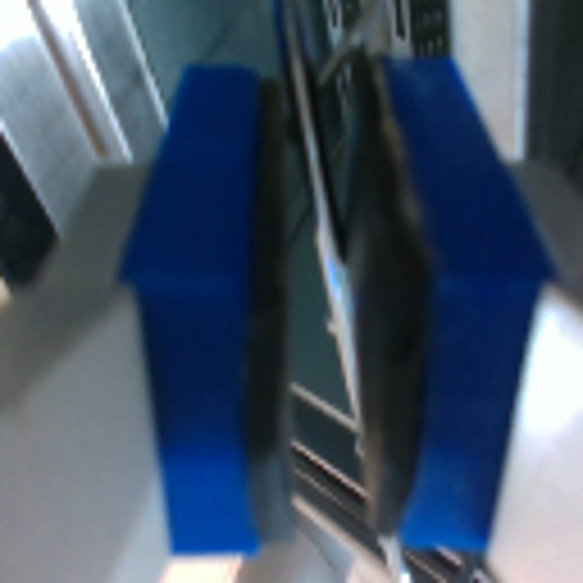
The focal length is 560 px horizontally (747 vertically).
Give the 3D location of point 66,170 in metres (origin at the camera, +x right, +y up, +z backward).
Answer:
(-0.052, 0.020, -0.129)

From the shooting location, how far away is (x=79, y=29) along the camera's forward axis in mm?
126

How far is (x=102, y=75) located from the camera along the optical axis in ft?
0.432

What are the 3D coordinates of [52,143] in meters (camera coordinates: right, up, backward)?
(-0.054, 0.025, -0.127)

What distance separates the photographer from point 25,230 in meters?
0.130

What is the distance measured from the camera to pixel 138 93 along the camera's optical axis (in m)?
0.138

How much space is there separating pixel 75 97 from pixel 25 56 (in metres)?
0.013

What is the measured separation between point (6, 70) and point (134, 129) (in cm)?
3.1

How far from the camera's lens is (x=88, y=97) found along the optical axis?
13.0 centimetres

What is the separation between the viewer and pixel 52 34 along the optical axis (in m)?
0.121

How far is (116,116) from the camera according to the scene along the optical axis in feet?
0.437

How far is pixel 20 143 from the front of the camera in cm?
12.0
